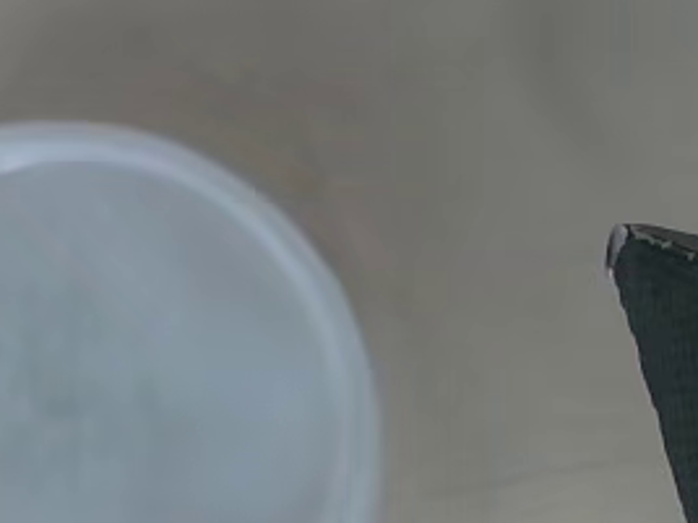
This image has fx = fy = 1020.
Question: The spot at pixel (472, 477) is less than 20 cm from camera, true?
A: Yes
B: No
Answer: A

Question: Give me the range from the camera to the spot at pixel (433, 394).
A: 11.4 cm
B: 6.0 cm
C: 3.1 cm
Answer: A

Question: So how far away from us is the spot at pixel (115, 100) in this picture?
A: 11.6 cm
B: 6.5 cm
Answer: A

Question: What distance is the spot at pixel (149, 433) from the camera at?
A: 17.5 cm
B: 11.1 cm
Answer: B

